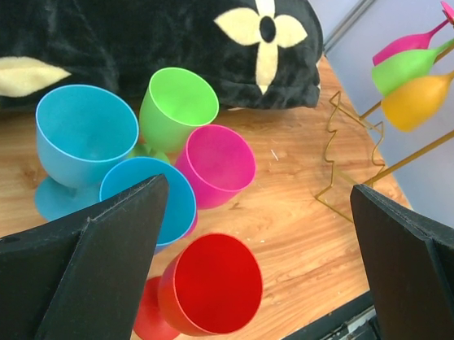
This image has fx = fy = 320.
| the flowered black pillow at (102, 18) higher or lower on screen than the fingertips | higher |
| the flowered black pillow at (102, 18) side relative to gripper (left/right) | left |
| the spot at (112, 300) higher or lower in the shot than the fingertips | lower |
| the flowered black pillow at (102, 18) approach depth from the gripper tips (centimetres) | 24.1 |
